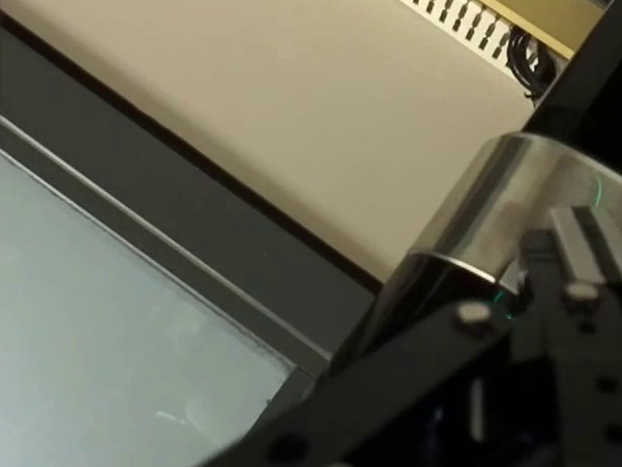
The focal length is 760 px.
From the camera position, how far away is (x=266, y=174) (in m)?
0.615

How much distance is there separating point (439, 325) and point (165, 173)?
536mm

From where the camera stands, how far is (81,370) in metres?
0.715

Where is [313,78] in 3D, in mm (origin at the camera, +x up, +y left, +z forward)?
(123, -2, 603)

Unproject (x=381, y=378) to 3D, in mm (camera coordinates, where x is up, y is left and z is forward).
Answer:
(-20, -10, 107)

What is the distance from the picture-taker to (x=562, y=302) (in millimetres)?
123

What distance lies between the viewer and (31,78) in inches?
25.59

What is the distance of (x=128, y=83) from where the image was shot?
63.6 cm

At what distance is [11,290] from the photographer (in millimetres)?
703

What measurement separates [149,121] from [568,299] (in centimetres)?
58.1

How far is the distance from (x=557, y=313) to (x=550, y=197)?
0.085 m

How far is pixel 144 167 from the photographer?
63.5cm

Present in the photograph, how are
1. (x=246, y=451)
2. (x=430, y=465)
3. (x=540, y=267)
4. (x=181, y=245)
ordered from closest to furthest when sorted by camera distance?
(x=246, y=451) → (x=430, y=465) → (x=540, y=267) → (x=181, y=245)

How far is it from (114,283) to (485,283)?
0.542 metres

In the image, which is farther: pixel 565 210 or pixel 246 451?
pixel 565 210

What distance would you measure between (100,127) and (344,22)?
21.2cm

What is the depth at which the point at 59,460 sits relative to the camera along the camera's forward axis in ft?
2.368

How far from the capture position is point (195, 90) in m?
0.622

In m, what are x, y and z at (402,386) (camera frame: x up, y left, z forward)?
(-0.021, -0.013, 0.104)

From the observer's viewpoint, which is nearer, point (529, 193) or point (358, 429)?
point (358, 429)

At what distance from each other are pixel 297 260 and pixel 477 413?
501 mm

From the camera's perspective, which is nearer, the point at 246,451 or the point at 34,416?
the point at 246,451

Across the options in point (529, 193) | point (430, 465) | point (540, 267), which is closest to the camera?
point (430, 465)
